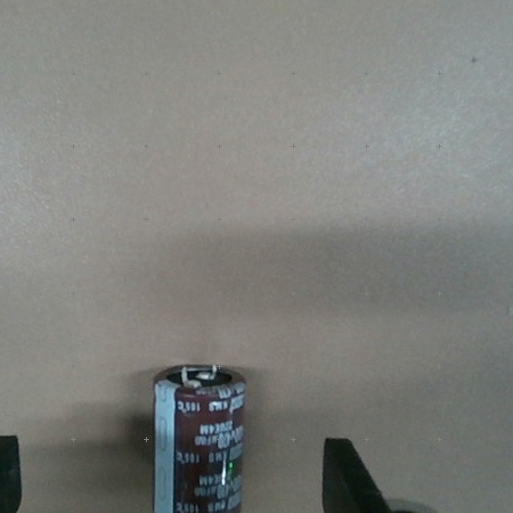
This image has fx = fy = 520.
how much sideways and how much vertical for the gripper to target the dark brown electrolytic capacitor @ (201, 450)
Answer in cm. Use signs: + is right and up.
(1.0, 0.9)

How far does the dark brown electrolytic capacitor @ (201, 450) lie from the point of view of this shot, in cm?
15.7

